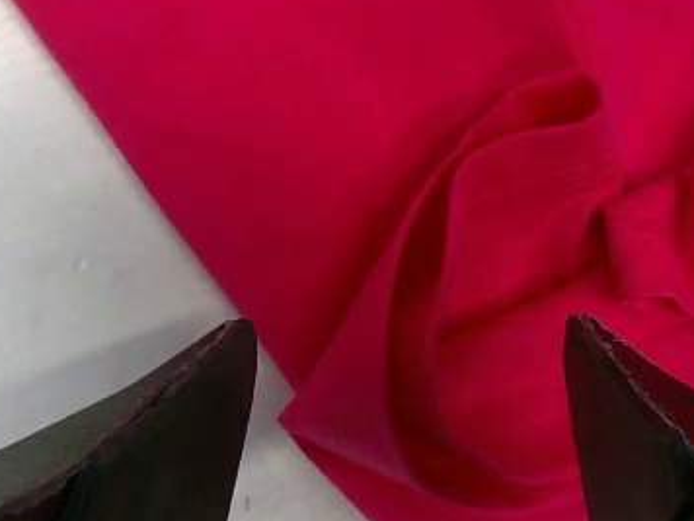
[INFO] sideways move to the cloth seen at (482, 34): 1.6 centimetres right
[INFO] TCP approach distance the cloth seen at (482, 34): 6.9 centimetres
